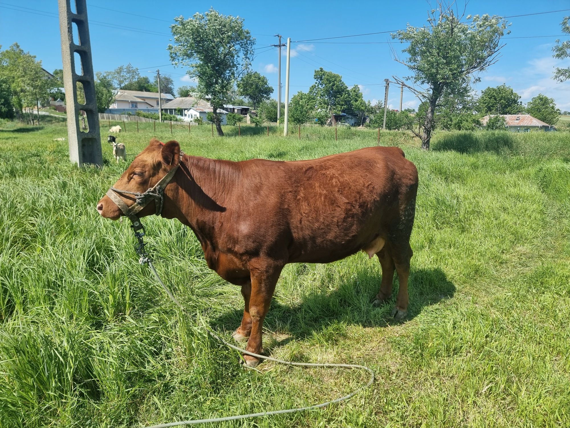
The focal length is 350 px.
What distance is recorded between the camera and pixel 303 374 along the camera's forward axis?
296 centimetres

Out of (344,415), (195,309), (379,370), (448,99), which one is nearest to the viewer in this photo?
(344,415)

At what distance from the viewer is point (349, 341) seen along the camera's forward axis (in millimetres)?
3404

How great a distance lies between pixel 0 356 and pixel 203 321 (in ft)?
4.99

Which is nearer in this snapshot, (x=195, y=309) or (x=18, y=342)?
(x=18, y=342)

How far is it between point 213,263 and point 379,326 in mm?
1890

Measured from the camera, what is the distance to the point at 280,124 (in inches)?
1273

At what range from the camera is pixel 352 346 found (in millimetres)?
3350

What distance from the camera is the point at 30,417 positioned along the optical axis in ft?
7.68

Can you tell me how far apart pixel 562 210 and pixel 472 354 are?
595 centimetres

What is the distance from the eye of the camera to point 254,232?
9.14 ft

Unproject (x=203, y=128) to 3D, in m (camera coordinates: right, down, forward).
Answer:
(-8.24, -8.58, 35.31)

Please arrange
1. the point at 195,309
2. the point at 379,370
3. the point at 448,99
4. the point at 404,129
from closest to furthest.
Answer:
the point at 379,370 → the point at 195,309 → the point at 448,99 → the point at 404,129

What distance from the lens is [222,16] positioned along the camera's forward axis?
2730cm

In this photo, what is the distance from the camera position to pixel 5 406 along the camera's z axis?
7.69 feet

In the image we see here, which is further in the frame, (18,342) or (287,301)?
(287,301)

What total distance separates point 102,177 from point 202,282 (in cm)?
449

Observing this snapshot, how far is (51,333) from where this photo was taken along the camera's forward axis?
297 cm

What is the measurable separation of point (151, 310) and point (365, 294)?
2.34 m

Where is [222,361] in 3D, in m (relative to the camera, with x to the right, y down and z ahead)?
(-0.53, 1.24, 2.94)

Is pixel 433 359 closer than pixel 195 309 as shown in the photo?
Yes

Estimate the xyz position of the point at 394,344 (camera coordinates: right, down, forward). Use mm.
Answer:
(1037, 1234, 3320)

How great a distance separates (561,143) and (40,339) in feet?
58.5
